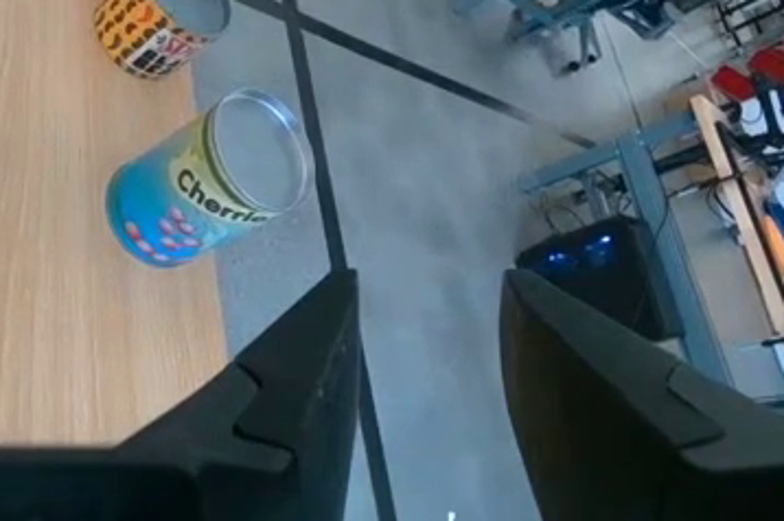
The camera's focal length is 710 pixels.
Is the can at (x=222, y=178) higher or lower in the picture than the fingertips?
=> higher
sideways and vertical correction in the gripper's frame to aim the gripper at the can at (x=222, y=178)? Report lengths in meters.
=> 0.072 to the left / 0.060 down
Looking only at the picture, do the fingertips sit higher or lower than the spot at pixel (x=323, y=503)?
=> higher
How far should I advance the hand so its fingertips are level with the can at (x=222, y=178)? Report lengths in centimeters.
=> 22.1
